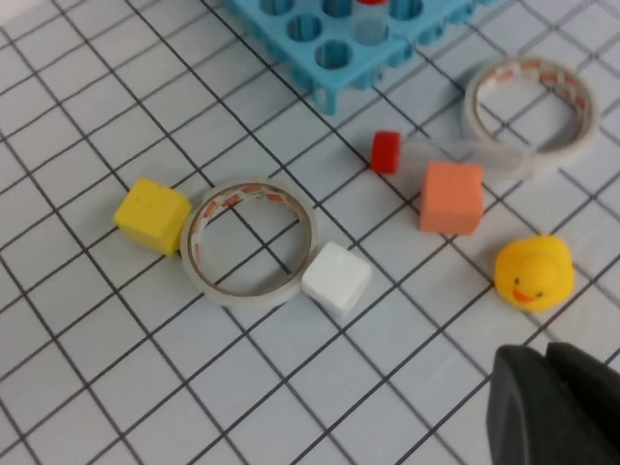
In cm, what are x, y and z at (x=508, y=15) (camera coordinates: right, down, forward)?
(16.2, -18.5, 49.4)

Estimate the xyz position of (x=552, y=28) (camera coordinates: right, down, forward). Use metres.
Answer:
(0.196, -0.171, 0.485)

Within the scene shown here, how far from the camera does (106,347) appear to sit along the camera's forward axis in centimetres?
38.4

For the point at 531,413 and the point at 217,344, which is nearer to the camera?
the point at 531,413

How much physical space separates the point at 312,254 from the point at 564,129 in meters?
0.213

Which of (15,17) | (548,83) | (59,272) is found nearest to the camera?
(59,272)

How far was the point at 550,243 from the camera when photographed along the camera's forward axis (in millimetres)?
370

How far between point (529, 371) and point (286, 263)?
0.308m

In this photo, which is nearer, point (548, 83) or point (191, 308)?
point (191, 308)

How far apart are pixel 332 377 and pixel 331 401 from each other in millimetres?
15

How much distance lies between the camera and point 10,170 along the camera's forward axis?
446 mm

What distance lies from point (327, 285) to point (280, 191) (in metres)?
0.084

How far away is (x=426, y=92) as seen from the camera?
1.513 ft

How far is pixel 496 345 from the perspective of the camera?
372 millimetres

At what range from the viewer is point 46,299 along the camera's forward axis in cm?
40.0

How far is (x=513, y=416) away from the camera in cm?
10.0

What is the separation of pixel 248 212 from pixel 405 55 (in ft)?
0.595

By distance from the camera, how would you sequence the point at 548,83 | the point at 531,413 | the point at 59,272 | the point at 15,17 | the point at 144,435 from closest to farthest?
the point at 531,413 → the point at 144,435 → the point at 59,272 → the point at 548,83 → the point at 15,17

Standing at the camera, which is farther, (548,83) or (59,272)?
(548,83)

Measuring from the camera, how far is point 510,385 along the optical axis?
4.07 inches

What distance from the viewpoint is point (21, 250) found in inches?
16.40

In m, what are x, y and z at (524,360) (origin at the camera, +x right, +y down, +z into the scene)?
(0.037, 0.022, 0.104)

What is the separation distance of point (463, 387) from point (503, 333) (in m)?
0.044
